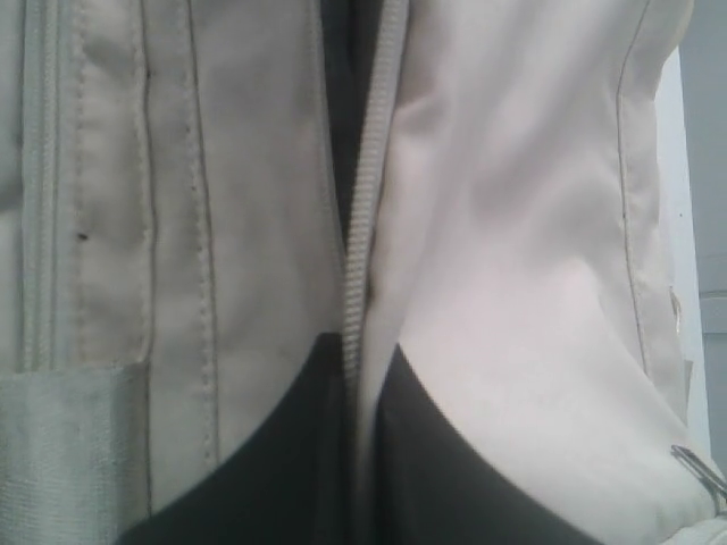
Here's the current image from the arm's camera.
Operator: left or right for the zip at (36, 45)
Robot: Going by the photo, left.
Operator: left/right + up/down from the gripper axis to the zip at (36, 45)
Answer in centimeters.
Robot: The gripper should go 7.4 centimeters to the left and 7.1 centimeters up.
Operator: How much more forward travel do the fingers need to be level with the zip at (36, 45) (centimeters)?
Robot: Looks like 3.8 centimeters.
